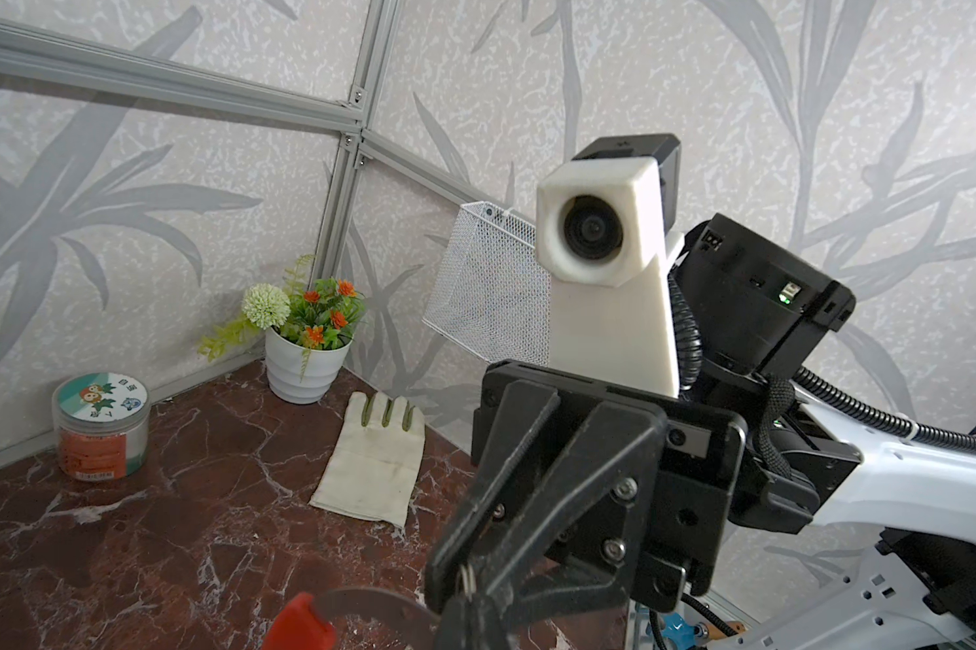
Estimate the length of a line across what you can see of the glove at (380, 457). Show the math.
Real span ~ 13.4 cm
Endpoints: (335, 446), (420, 468)
Span in pixels = sqrt((420 - 335)**2 + (468 - 446)**2) = 88 px
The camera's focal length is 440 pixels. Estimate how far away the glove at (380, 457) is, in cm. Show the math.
Distance from the camera = focal length * real span / span in pixels = 440 * 13.4 / 88 = 67.0 cm
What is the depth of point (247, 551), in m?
0.505
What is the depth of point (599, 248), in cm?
14.0
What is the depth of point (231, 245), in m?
0.648
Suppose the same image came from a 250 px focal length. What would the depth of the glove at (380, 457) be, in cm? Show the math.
Distance from the camera = focal length * real span / span in pixels = 250 * 13.4 / 88 = 38.1 cm
